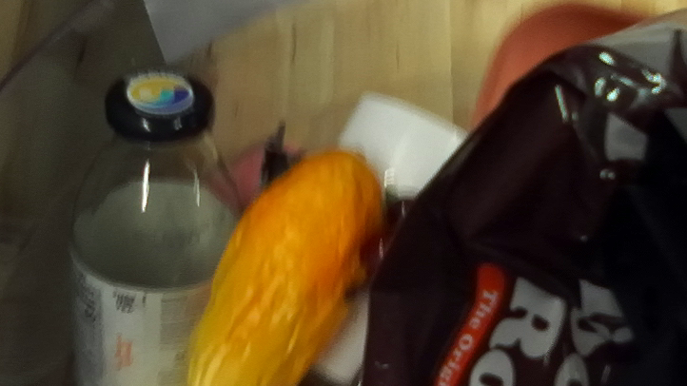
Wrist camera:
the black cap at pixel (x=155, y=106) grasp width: 4.0 cm
